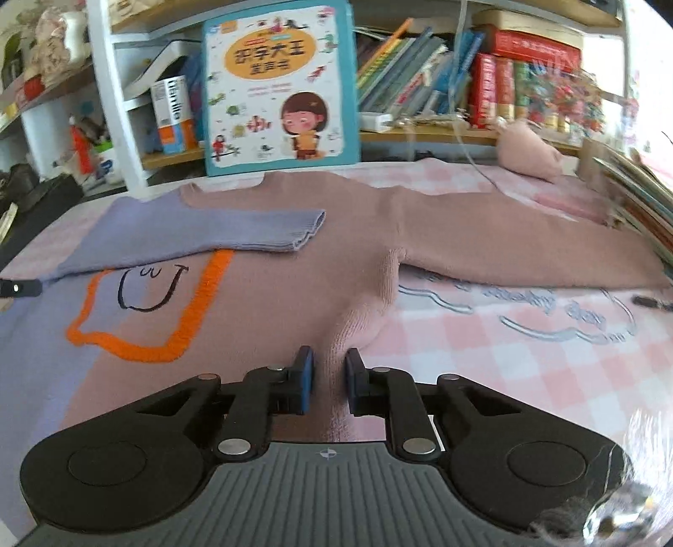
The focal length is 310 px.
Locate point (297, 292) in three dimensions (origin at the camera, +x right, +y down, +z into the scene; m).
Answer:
(-0.018, 0.008, 0.203)

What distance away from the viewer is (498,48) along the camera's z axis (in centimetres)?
37.1

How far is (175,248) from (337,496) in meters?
0.25

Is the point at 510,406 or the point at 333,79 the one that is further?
the point at 333,79

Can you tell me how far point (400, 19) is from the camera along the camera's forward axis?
43.7 cm

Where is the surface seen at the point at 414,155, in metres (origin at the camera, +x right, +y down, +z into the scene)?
(0.138, -0.193, 0.446)

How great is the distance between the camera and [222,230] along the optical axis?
0.26 m

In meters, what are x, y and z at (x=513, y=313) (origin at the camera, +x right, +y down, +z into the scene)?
(0.127, 0.022, 0.184)

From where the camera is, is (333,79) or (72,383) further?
(333,79)

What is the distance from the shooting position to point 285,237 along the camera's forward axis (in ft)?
0.79

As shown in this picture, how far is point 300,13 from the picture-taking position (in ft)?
1.15

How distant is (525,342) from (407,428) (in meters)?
0.15

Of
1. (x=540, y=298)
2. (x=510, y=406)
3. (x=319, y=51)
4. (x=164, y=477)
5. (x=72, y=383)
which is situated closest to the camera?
(x=164, y=477)

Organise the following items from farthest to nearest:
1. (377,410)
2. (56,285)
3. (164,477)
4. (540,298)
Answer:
(56,285), (540,298), (377,410), (164,477)

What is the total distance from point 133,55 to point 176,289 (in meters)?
0.59

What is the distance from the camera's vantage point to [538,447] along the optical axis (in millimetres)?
47

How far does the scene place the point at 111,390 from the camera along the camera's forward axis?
0.446ft

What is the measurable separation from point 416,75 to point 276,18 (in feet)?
0.81

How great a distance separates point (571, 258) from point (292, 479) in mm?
277

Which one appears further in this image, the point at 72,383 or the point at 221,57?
the point at 221,57

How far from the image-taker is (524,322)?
0.577 feet

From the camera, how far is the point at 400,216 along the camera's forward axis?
0.27m

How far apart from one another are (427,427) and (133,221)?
369mm
